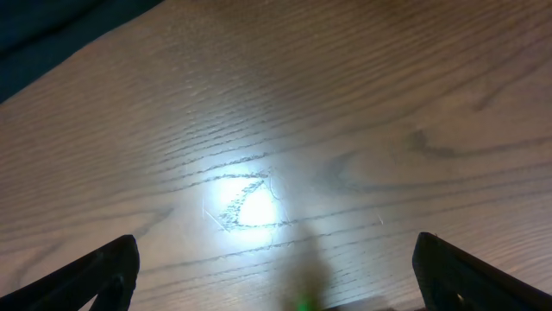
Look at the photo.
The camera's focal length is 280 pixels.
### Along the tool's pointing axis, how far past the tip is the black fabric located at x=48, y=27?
0.135 m

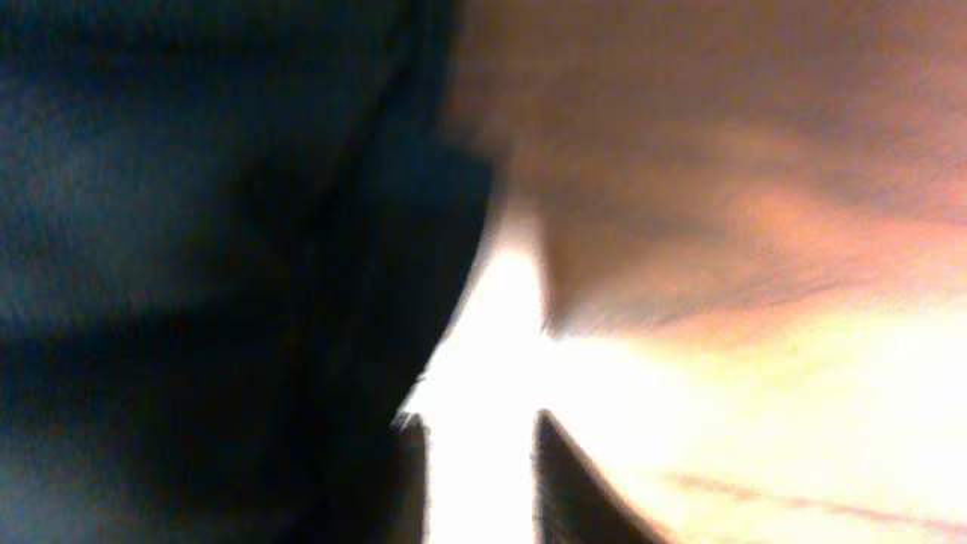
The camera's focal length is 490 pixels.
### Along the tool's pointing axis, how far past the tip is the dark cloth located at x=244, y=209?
0.024 m

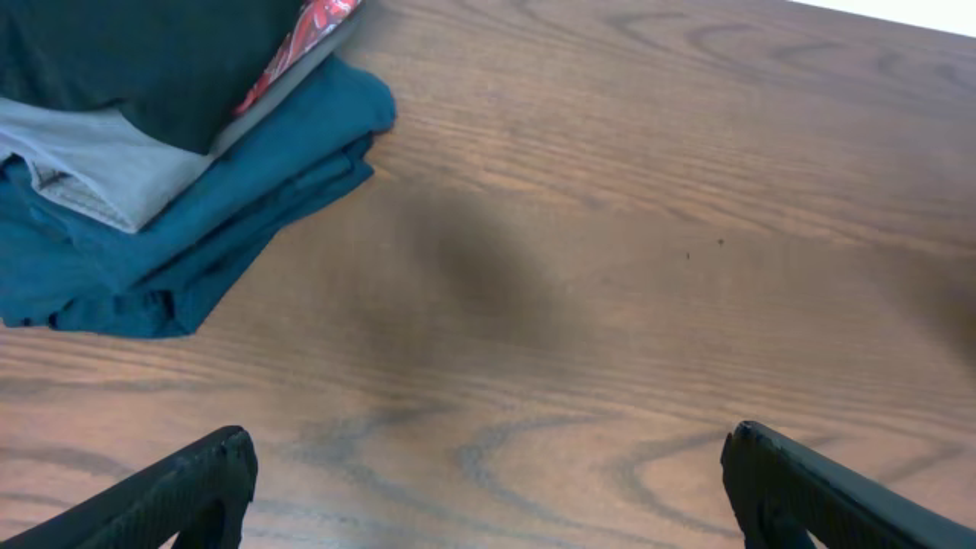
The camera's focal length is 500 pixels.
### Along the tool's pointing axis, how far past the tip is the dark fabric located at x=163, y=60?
0.200 m

